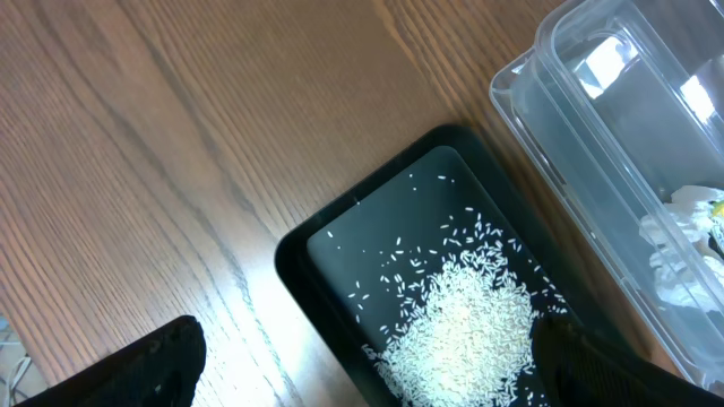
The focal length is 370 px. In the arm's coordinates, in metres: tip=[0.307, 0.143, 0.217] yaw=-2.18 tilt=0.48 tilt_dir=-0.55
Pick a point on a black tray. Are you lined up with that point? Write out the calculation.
Black tray: at (398, 205)
Going straight down, the gripper lands at: (372, 249)
Gap right in the picture ≈ 0.024 m
Gap up in the picture ≈ 0.040 m
Picture right, in the arm's axes = (cos(yaw), sin(yaw)) = (cos(-2.18), sin(-2.18)) = (-0.572, -0.820)
Picture up, in the arm's axes = (-sin(yaw), cos(yaw)) = (0.820, -0.572)
Move = gap right × picture right + gap up × picture up = 0.024 × (-0.572, -0.820) + 0.040 × (0.820, -0.572) = (0.019, -0.043) m
New position = tip + move = (0.307, 0.143) + (0.019, -0.043) = (0.326, 0.100) m
Length of the move = √(0.019² + (-0.043)²) = 0.047 m
Lined up (within 0.02 m)? 0.047 ≥ 0.02, so no
